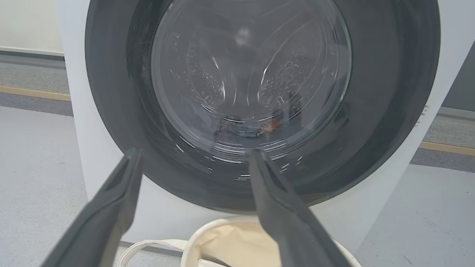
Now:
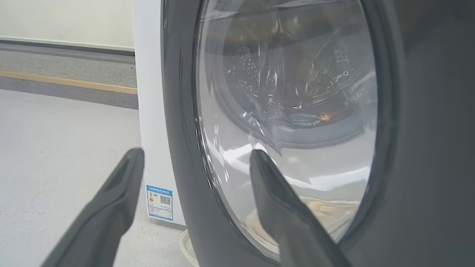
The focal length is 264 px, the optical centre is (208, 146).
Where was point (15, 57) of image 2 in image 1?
out of view
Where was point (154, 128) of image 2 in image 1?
[92, 144]
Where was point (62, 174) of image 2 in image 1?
[5, 192]
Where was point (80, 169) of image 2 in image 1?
[26, 186]
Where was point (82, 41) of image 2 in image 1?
[36, 48]
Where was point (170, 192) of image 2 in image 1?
hidden
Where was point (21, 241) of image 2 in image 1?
out of view
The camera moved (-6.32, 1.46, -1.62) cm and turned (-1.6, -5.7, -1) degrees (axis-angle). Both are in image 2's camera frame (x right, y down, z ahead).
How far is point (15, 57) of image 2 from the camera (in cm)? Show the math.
Match in image 1: out of view, so can't triangulate
Depth by eye ≈ 154.8 cm
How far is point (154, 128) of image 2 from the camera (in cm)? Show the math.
Match in image 1: (92, 144)
Lens distortion: small
Corrected for the turn = (92, 144) rotated by (1.6, 5.7, 1) degrees = (122, 135)
Parallax in x = 122 - 154 = -32 px
Pixels from centre = 122 - 208 = -86 px
Depth = (focal length * move right - pixels from centre * move ahead) / parallax = (264 * (-6.32) - (-86) * (-1.62)) / (-32) = (-1668.48 - 139.32) / (-32) = -1807.8 / (-32) = 56.5 cm
